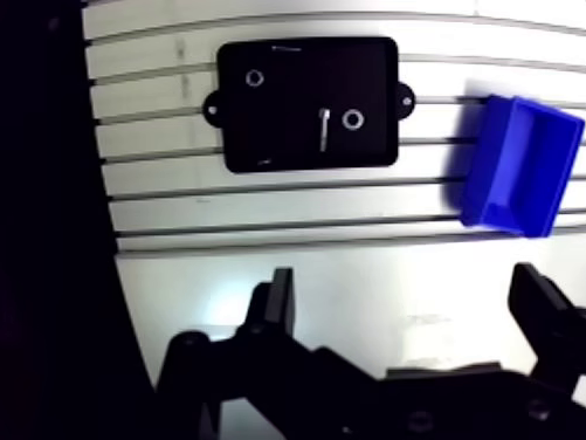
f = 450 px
Estimate the actual length of the black tray at (304, 70). Answer in centimetres. Number only. -> 24.0
How far does the blue bin at (521, 165) lie from the point of view of this shot (centimetres)? Number only. -> 53.9
Is the breadth of the black tray at (304, 70) smaller than 37 cm? -> Yes
Roughly how far is the black tray at (304, 70) from the blue bin at (521, 165) in the actual scene (centimetres)? Number only. -> 29.8
